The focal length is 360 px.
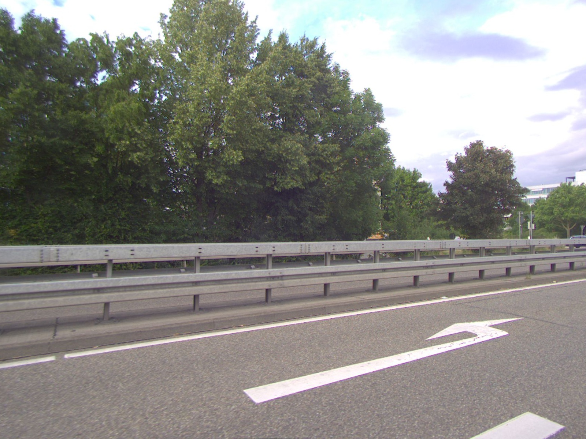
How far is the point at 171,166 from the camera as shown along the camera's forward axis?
56.6ft

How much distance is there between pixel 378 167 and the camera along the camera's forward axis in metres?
20.3

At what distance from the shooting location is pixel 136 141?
47.5ft

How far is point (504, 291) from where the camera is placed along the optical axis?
836 centimetres

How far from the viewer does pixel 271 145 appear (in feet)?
55.8

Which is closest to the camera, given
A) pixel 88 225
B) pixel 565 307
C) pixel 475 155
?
pixel 565 307

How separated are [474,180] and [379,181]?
11.4m

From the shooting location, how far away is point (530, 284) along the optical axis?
9.37 m

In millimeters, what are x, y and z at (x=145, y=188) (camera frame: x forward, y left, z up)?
(16818, 7011, 1435)

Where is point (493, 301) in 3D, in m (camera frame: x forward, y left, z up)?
(7.24, -3.89, -1.55)

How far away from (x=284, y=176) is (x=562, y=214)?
70.1 meters

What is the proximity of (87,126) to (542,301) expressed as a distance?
15.2 metres

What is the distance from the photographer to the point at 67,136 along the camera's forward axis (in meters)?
15.1

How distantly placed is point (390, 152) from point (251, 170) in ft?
28.9

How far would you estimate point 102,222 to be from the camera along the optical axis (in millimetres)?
15850

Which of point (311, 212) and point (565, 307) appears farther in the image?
point (311, 212)

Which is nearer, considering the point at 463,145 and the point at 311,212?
the point at 311,212

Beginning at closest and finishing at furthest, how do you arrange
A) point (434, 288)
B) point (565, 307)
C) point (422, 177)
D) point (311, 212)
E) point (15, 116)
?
point (565, 307)
point (434, 288)
point (15, 116)
point (311, 212)
point (422, 177)

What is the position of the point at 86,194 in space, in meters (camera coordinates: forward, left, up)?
(15.35, 9.06, 1.05)

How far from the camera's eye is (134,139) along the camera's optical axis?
14.4 m

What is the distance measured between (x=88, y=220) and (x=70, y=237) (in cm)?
100

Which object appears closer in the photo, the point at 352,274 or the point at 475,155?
the point at 352,274

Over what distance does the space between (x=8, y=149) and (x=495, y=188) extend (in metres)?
33.9
